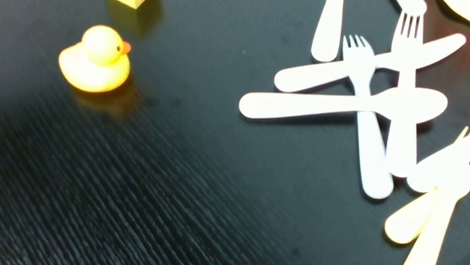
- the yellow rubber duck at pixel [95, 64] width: 5.0 centimeters.
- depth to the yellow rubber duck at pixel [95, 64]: 38.3 centimeters.
